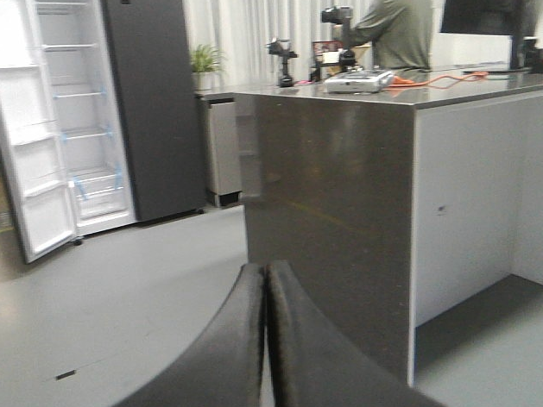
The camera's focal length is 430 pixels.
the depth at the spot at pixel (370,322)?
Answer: 1214 millimetres or so.
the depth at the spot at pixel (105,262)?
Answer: 2356 millimetres or so.
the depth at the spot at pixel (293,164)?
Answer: 1319 millimetres or so.
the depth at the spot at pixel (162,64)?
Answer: 2632 millimetres or so.
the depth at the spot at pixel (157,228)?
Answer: 2793 millimetres or so.
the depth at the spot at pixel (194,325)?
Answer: 1755 millimetres or so.
